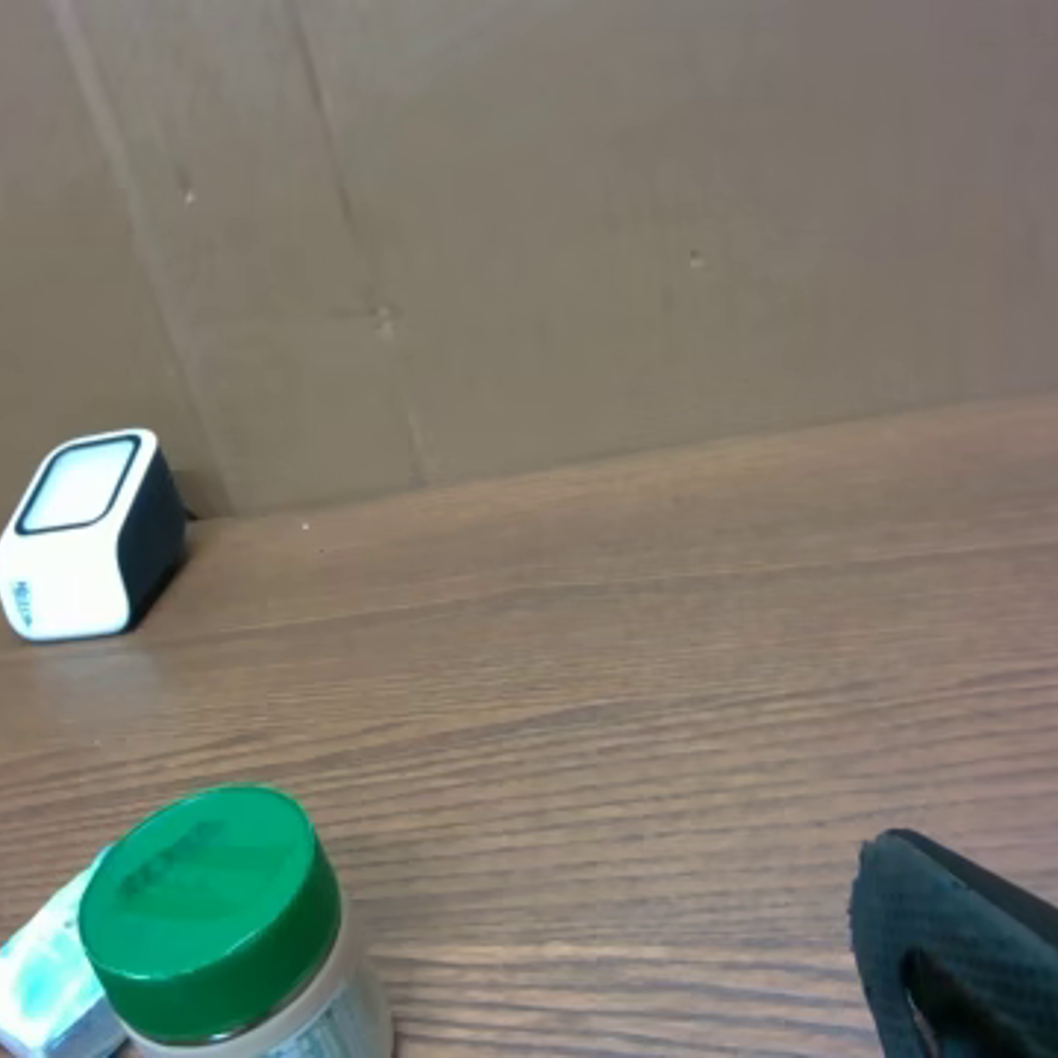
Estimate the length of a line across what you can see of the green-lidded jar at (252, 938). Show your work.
True size: about 6.1 cm
Endpoints: (111, 992), (347, 903)
Apparent size = sqrt((347 - 111)^2 + (992 - 903)^2) = 252 px
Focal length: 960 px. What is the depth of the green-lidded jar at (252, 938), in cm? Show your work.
Distance from the camera = focal length * true size / apparent size = 960 * 6.1 / 252 = 23.2 cm
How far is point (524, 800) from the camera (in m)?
0.367
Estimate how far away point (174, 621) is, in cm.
57.8
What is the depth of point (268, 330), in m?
0.640
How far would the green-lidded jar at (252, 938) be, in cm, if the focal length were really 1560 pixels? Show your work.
Distance from the camera = focal length * true size / apparent size = 1560 * 6.1 / 252 = 37.8 cm
